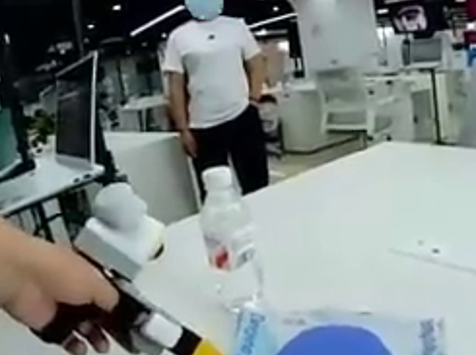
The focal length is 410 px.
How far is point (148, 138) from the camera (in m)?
2.21
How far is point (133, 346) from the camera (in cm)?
31.4
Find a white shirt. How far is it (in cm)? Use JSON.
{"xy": [210, 51], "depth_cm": 185.9}
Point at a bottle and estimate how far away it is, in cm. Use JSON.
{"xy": [228, 225], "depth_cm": 45.8}
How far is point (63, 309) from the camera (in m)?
0.29
